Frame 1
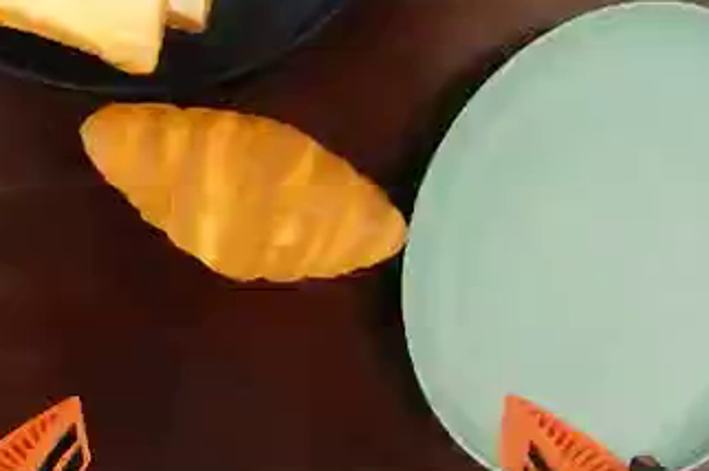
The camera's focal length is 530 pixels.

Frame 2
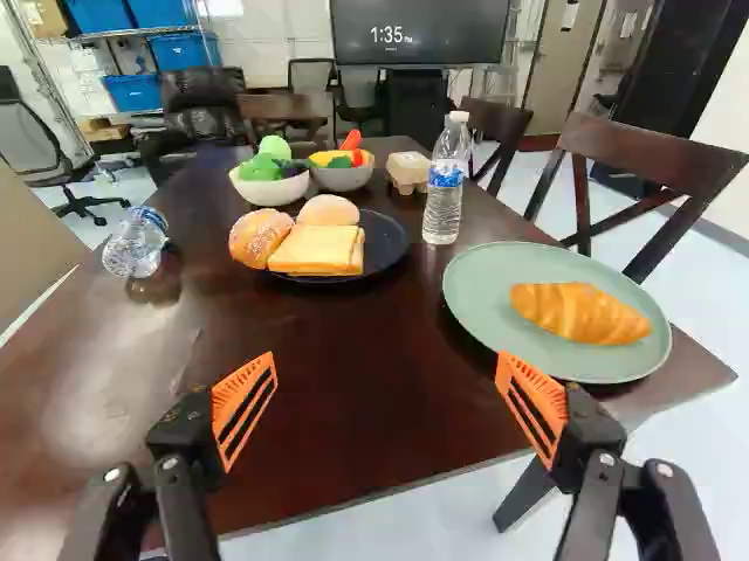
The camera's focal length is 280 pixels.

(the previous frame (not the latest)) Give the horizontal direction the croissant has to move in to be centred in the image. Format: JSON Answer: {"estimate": "right"}
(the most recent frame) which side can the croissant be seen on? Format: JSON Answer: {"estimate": "right"}
